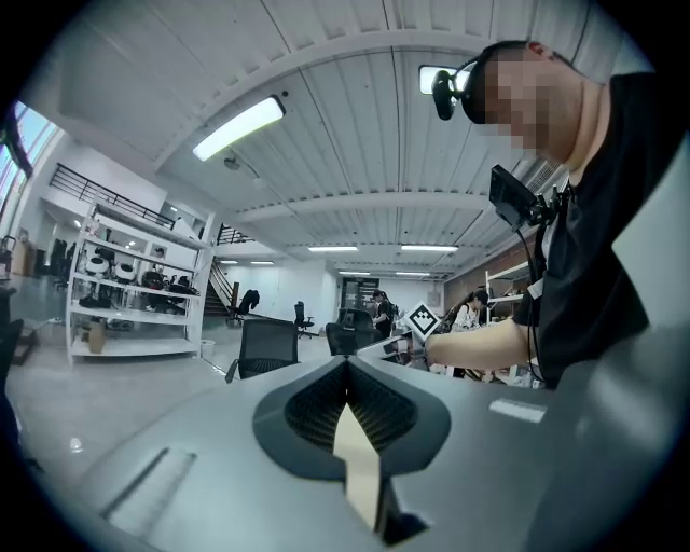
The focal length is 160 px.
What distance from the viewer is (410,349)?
32.5cm

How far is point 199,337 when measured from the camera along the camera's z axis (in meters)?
2.191

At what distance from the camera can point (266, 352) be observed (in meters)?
1.185

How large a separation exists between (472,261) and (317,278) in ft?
14.937

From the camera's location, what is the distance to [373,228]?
11.200 feet

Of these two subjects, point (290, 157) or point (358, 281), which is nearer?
point (290, 157)

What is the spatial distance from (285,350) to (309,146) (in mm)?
2146

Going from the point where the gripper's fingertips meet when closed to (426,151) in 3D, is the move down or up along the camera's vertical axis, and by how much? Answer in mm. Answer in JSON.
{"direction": "up", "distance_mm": 1424}

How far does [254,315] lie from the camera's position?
192.82 inches

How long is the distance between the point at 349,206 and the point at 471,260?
404.2cm

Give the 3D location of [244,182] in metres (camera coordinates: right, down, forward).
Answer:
(-1.598, -1.472, 2.167)

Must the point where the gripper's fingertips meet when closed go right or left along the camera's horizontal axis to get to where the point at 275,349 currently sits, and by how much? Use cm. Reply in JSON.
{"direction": "left", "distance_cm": 57.6}

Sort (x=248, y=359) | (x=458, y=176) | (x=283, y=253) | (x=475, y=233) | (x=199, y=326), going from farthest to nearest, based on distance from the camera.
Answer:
(x=283, y=253)
(x=475, y=233)
(x=199, y=326)
(x=458, y=176)
(x=248, y=359)

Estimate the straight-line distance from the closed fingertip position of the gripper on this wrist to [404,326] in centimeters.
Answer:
27.3

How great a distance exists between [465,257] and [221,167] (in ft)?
19.286

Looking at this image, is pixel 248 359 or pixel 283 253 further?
pixel 283 253

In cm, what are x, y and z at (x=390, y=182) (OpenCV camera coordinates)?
(65.6, -128.2, 205.0)

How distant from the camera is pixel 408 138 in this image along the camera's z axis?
52.47 inches

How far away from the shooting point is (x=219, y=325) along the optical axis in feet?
12.722

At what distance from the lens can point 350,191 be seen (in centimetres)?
232.3

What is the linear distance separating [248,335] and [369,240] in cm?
355.5

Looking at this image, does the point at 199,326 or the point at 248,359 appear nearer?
the point at 248,359

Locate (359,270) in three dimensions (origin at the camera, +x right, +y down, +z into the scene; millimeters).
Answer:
(462, -125, 4762)

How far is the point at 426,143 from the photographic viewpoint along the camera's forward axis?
1343mm

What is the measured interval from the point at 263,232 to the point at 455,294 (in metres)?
6.113

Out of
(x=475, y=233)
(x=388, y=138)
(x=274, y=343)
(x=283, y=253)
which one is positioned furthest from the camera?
(x=283, y=253)

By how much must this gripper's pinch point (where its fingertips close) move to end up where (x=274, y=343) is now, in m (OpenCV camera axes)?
(-0.590, 0.528, 1.134)
